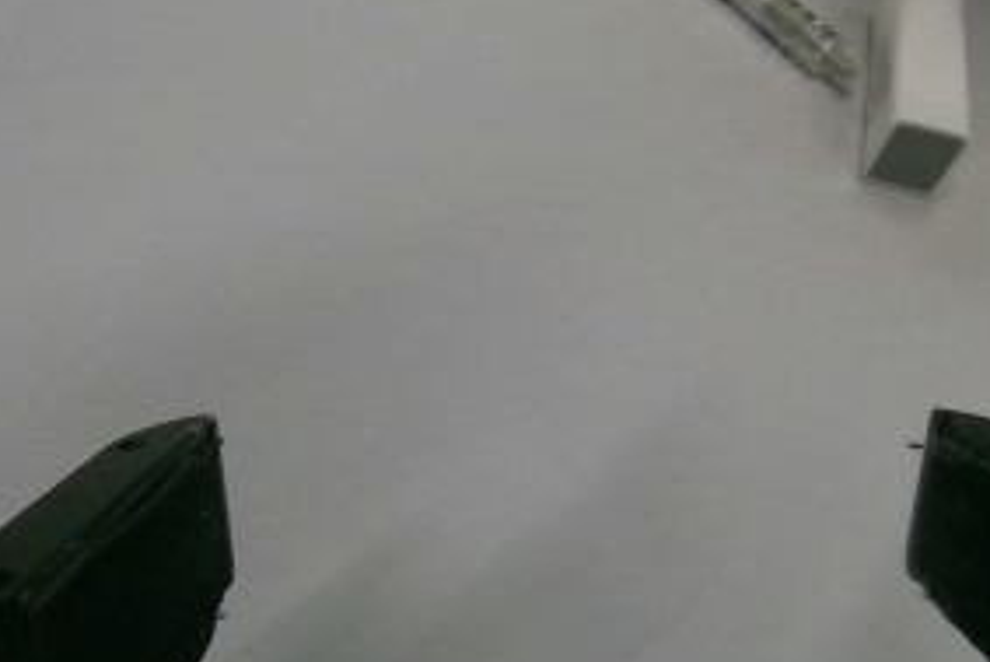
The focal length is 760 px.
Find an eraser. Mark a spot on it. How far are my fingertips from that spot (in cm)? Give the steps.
Where the fingertips would meet: at (555, 450), depth: about 11.4 cm
Eraser: at (918, 57), depth: about 19.9 cm
Ahead = object depth - fingertip depth = 19.9 - 11.4 = 8.5 cm
Right of the fingertips: about 10.4 cm
Down from the fingertips: about -9.8 cm
Total distance = sqrt(ahead^2 + right^2 + down^2) = sqrt(8.5^2 + 10.4^2 + (-9.8)^2) = 16.6 cm
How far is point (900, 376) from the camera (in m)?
0.165
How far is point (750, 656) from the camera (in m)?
0.129
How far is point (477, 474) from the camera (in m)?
0.144
